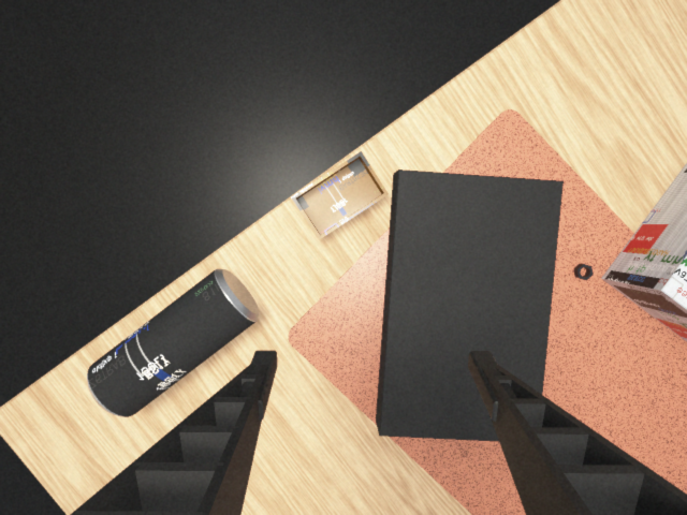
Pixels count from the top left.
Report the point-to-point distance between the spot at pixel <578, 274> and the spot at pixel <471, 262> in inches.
4
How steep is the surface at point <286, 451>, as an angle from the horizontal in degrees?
0
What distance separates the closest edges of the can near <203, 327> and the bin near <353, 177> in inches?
3
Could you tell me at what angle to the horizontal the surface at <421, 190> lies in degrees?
0
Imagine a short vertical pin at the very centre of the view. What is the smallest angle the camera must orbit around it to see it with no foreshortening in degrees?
85
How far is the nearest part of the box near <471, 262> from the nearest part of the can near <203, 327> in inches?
4
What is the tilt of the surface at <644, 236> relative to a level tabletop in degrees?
90
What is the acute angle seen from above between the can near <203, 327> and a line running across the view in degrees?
37
